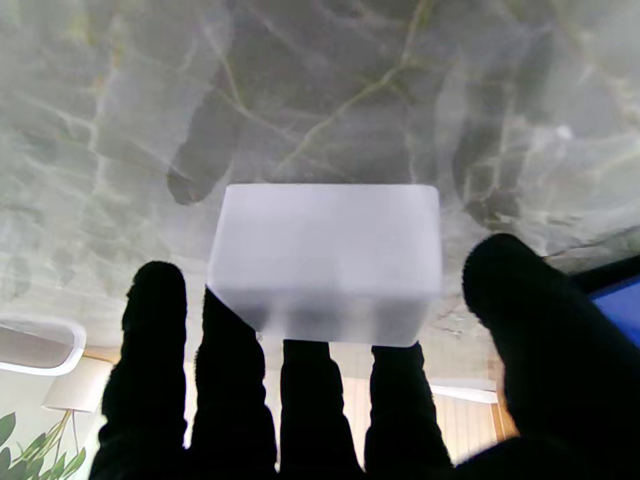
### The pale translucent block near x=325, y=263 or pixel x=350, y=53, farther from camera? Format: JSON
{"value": "pale translucent block near x=325, y=263"}

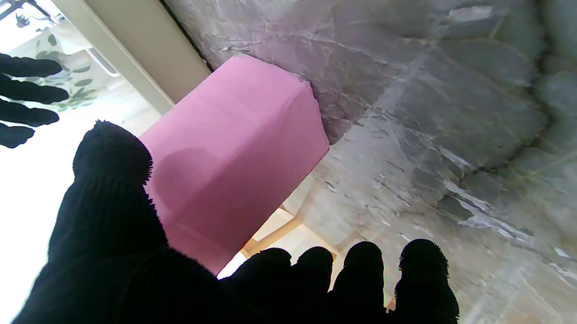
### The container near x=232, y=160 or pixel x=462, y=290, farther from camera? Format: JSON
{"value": "pixel x=462, y=290"}

